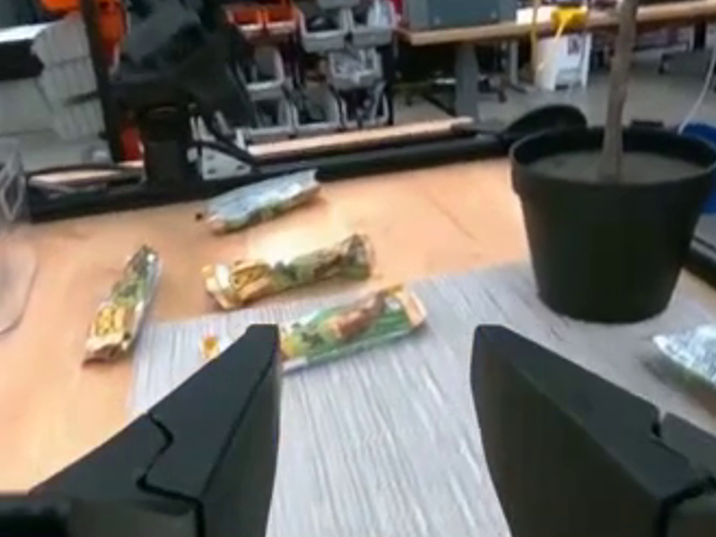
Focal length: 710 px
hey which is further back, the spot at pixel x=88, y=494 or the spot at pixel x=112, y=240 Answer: the spot at pixel x=112, y=240
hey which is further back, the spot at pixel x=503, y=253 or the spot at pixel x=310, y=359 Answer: the spot at pixel x=503, y=253
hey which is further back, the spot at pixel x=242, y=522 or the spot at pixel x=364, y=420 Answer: the spot at pixel x=364, y=420
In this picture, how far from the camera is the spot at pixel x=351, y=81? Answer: 221.6 cm
